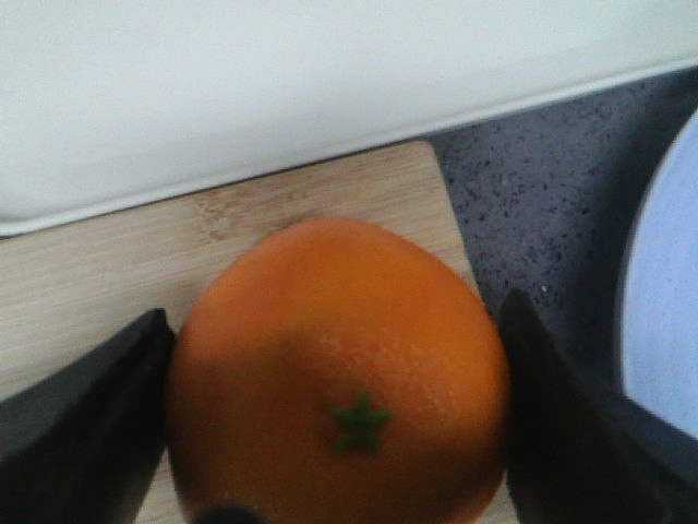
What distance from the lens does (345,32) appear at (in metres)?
0.18

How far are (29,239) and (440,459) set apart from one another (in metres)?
0.12

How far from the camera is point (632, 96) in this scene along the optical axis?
0.19m

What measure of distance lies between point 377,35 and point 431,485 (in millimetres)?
145

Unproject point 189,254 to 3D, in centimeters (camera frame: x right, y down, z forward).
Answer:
(-4.5, 0.5, 15.1)

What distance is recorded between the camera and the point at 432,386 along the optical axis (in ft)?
0.29

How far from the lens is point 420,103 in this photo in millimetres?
176

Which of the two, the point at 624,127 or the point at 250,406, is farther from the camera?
the point at 624,127

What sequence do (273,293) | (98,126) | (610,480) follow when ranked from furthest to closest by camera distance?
(98,126) → (273,293) → (610,480)

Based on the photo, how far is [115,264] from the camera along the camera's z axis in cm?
14.9

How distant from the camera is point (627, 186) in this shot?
18.1 cm

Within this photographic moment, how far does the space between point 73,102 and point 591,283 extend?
0.18 m

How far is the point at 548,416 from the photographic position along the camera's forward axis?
9.1 cm

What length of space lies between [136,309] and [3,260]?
0.04m

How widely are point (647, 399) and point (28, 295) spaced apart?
17.4 centimetres

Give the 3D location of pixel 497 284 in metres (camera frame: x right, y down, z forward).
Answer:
(0.047, 0.015, 0.171)

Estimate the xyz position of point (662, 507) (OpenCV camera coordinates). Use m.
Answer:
(0.037, 0.032, 0.063)

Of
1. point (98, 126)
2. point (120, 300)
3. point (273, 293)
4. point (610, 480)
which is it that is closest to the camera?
point (610, 480)

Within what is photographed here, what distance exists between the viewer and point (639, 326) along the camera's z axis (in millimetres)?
150

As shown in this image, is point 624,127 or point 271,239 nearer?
point 271,239

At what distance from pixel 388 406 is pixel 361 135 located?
100 millimetres

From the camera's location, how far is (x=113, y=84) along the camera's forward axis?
17.3 cm

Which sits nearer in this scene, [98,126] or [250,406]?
[250,406]
